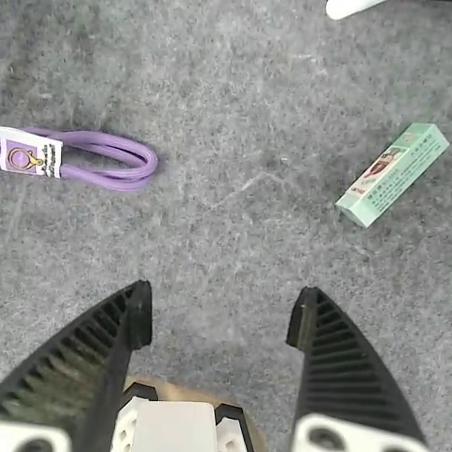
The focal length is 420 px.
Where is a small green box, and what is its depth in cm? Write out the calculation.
Position in the image: (394, 173)
Edges: (349, 217), (437, 127)
Size in pixels = √((437 - 349)² + (217 - 127)²) = 126 px
Physical size ≈ 6.2 cm
Distance = focal length · physical size / size in pixels = 420 · 6.2 / 126 = 20.7 cm
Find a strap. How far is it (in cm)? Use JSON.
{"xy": [88, 155], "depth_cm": 23.4}
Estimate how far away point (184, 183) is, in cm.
23.5
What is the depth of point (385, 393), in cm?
8.5
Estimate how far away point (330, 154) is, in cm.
23.2
